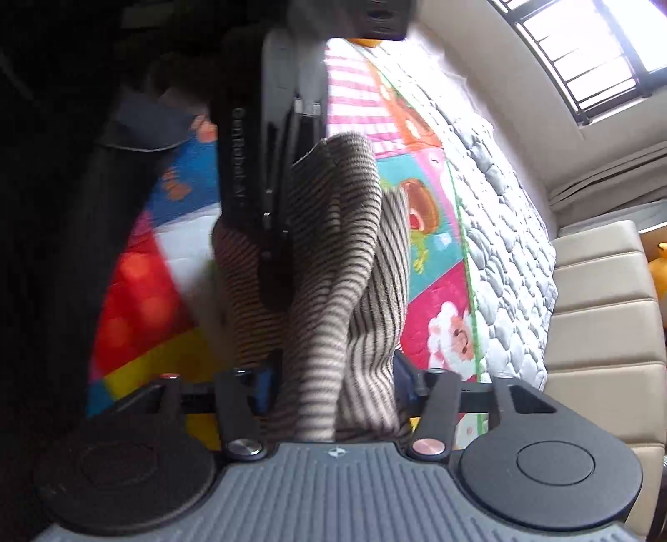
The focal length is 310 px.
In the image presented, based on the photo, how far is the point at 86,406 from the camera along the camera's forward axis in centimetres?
16.9

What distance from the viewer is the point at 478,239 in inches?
20.81

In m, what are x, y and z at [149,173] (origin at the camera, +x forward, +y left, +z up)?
(0.230, 0.168, 0.098)

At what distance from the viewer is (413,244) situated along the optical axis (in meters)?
0.418

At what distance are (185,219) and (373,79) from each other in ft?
1.315

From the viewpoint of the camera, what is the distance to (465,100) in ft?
3.401

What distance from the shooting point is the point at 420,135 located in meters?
0.496

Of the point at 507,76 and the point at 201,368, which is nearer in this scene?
the point at 201,368

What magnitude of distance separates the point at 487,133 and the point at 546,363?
0.610 metres

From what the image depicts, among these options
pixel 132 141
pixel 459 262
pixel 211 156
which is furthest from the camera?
pixel 459 262

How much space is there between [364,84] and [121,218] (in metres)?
0.407

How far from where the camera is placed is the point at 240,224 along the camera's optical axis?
11.4 cm

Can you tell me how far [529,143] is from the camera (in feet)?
4.392

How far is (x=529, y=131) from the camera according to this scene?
1.299 meters

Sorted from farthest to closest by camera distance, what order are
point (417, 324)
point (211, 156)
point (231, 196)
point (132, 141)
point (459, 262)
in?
1. point (459, 262)
2. point (417, 324)
3. point (211, 156)
4. point (132, 141)
5. point (231, 196)

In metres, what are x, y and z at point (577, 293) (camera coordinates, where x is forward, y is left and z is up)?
(0.679, -0.675, -0.029)

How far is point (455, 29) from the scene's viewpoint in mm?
1104

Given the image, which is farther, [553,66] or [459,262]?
[553,66]

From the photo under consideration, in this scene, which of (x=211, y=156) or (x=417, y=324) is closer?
(x=211, y=156)

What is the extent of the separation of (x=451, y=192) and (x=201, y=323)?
44.9 cm

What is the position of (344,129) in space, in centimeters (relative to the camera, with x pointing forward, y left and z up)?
(38.0, -1.1, 20.5)

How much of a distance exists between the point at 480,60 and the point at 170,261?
1704 mm

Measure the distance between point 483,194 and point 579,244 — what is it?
51.3 centimetres
